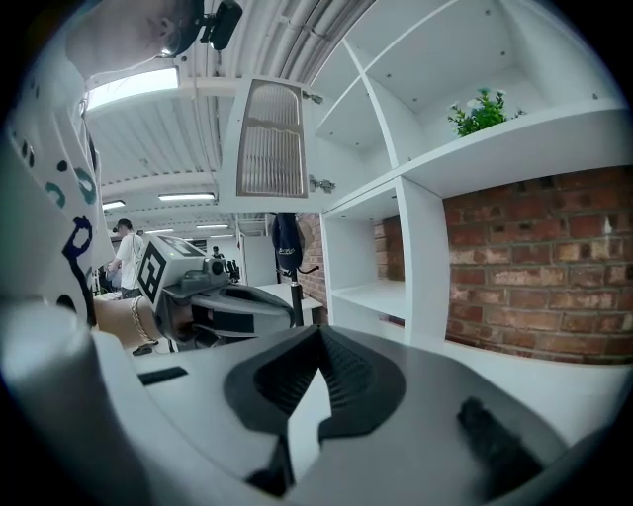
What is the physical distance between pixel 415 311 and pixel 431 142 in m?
0.470

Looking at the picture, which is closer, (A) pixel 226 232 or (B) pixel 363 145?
(B) pixel 363 145

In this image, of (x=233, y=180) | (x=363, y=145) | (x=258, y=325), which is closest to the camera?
(x=258, y=325)

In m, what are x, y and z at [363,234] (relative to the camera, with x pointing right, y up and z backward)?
(0.165, 0.063, -0.538)

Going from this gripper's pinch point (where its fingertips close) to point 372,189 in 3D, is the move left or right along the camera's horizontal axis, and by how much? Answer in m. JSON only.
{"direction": "right", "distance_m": 0.117}

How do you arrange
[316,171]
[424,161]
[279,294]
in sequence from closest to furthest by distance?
[424,161], [316,171], [279,294]

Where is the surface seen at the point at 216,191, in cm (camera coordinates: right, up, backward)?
(-232.2, 136.7, -284.8)

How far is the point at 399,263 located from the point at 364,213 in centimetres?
27.6

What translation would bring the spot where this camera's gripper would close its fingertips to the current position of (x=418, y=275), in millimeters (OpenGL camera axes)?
(184, 11, -128)

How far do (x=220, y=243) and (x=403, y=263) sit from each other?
21.380 feet

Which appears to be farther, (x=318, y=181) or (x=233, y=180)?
(x=318, y=181)

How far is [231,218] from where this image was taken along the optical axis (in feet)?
17.115

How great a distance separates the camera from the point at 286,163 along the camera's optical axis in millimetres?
427

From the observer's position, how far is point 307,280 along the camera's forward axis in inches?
56.73

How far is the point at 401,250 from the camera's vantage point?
1.801 feet

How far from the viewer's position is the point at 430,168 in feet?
0.643

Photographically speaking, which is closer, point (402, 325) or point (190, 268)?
point (190, 268)

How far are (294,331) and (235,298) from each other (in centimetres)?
8.4

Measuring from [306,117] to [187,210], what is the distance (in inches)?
216.86

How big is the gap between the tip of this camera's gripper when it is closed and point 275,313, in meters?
0.043

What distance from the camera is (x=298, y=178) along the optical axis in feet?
1.446

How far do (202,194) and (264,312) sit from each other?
364.3 cm

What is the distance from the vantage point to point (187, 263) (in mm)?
132

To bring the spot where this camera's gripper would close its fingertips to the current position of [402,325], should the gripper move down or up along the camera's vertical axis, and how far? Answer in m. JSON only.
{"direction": "down", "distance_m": 0.234}

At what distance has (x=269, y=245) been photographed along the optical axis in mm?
2443

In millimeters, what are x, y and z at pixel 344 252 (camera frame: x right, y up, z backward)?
(86, -3, -492)

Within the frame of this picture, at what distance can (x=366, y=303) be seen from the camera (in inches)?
12.82
